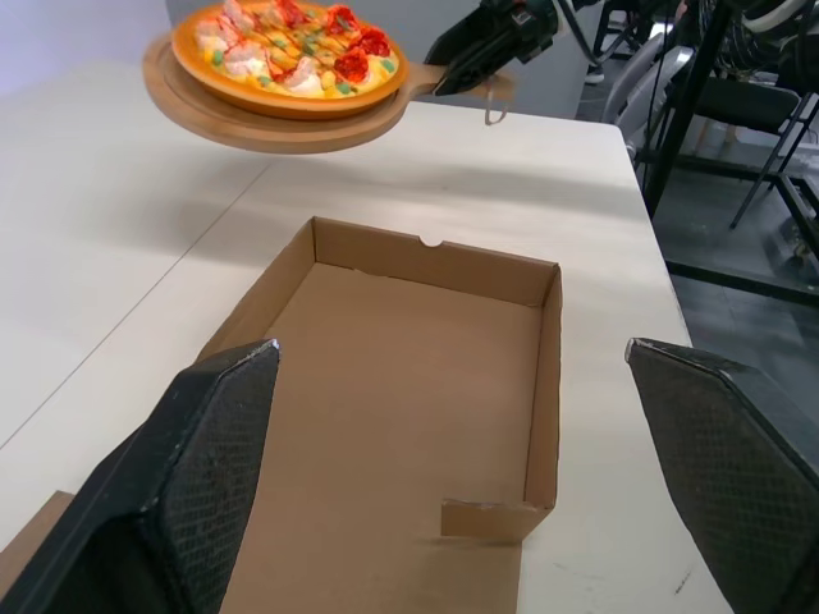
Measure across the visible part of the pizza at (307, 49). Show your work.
Real size ~ 13.9 cm
Edges: (196, 38), (398, 59)
Apparent size = sqrt((398 - 196)**2 + (59 - 38)**2) = 203 px
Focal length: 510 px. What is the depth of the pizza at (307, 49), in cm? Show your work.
Depth = focal length * real size / apparent size = 510 * 13.9 / 203 = 34.9 cm
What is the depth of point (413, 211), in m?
0.48
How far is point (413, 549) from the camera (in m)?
0.24
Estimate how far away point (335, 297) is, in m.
0.37
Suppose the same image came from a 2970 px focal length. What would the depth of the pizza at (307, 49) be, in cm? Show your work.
Depth = focal length * real size / apparent size = 2970 * 13.9 / 203 = 203.4 cm
